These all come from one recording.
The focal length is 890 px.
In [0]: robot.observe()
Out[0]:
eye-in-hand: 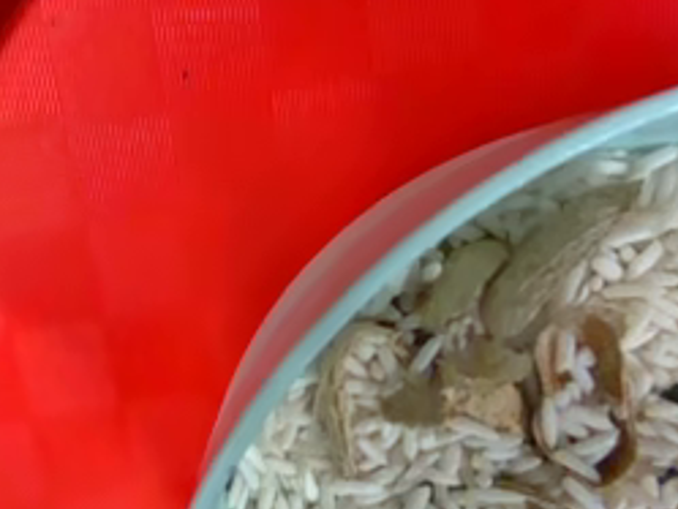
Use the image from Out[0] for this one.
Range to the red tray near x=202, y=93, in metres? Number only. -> 0.107
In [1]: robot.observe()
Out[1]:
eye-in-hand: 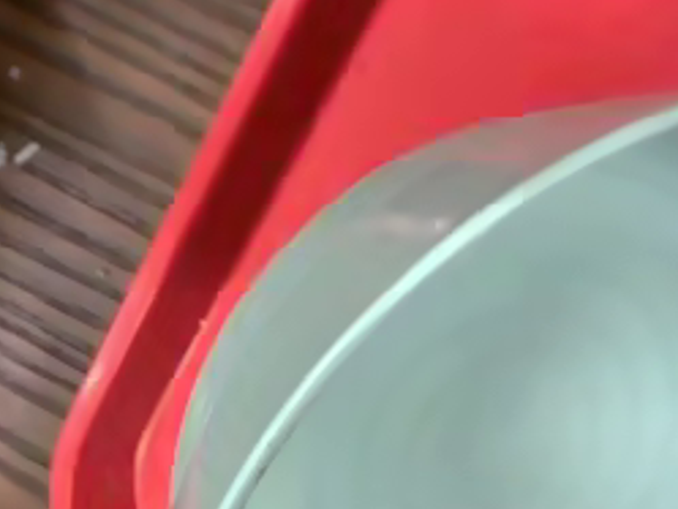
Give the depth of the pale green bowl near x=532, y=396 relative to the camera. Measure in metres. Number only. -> 0.140
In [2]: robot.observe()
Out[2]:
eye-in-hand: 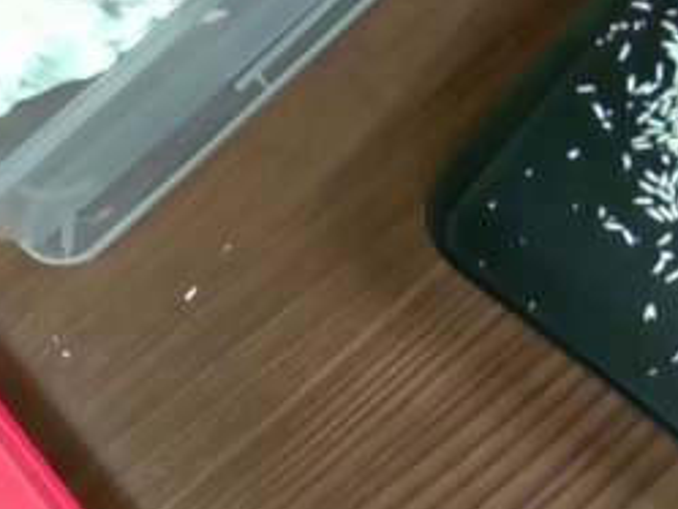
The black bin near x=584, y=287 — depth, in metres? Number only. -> 0.343
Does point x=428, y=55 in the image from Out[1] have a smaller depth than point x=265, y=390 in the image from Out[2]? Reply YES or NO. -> YES
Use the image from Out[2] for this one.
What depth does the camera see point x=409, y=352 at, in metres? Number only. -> 0.344
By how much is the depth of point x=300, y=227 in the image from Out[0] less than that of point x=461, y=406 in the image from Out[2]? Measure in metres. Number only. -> 0.227
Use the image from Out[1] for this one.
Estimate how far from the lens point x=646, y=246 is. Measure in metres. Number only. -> 0.133
